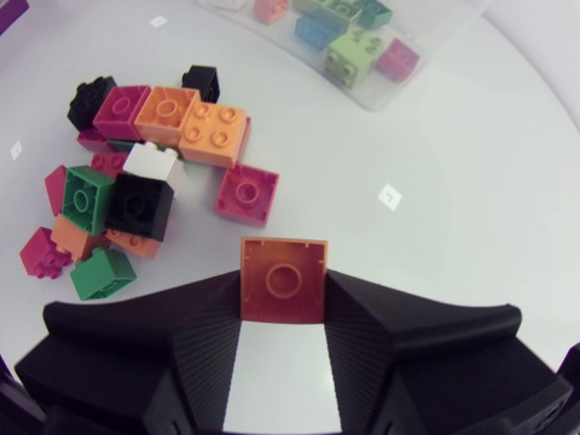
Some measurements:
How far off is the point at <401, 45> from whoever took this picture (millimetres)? 129mm
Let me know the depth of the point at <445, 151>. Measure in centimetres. 21.1cm
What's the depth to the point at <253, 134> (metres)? 0.191m
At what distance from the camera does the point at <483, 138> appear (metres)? 0.223m
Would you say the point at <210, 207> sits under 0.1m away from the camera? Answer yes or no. no
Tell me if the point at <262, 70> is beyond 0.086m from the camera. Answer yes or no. yes
